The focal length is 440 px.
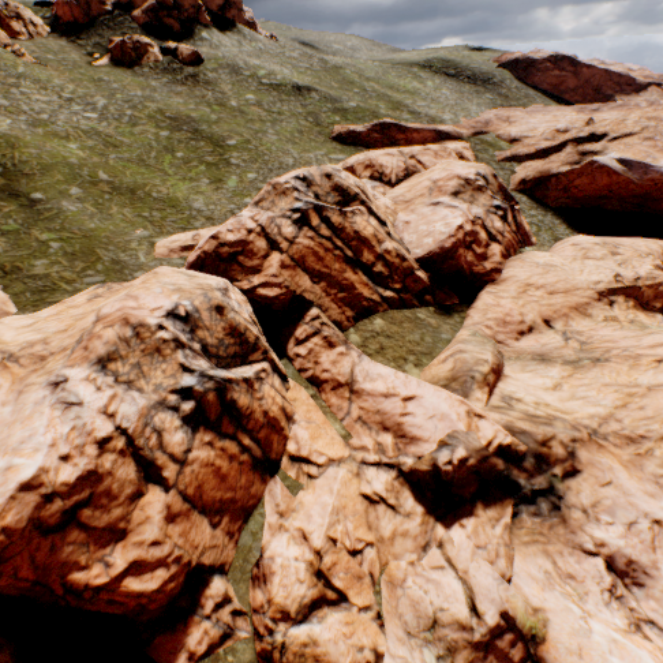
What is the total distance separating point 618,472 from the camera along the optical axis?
21775 millimetres

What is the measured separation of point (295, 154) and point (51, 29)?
4669 centimetres

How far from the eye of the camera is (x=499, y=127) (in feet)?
204

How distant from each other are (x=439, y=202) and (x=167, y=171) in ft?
81.8

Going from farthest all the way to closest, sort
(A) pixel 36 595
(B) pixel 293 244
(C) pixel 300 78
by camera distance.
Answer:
(C) pixel 300 78, (B) pixel 293 244, (A) pixel 36 595

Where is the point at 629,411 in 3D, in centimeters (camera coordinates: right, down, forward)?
(1503, 392, 2371)

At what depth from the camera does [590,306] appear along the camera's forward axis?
32.4 metres

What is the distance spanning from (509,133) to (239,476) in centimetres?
5952

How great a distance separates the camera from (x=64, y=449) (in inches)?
556

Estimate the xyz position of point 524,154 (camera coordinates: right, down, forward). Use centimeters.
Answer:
(2359, -2188, 5378)

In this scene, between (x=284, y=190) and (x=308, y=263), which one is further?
(x=284, y=190)

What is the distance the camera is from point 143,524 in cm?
1535

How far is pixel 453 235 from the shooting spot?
32692 millimetres

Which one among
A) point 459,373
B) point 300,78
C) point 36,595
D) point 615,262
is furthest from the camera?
point 300,78

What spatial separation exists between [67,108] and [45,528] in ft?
150

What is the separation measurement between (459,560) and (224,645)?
961 centimetres

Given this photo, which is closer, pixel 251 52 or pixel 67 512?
pixel 67 512

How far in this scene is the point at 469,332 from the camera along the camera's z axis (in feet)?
97.2

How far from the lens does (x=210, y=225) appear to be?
34.4 meters

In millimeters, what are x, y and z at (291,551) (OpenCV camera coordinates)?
(-1652, 8604, 17936)

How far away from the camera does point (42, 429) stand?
14566mm

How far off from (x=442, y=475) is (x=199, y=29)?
70.4 m
